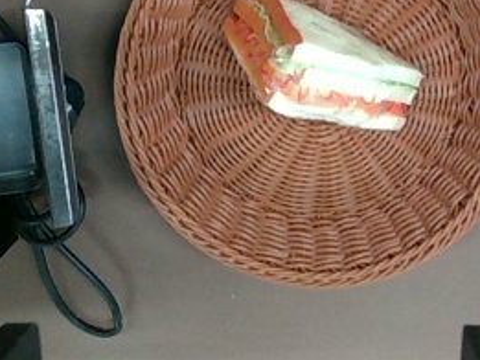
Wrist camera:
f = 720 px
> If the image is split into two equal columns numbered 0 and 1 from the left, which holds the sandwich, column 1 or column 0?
column 1
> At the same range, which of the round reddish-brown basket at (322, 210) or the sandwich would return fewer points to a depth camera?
the sandwich
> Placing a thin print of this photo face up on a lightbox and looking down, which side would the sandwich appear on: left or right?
right
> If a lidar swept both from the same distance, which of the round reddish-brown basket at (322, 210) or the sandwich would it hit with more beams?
the round reddish-brown basket
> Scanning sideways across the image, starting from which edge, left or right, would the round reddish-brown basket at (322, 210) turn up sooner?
right
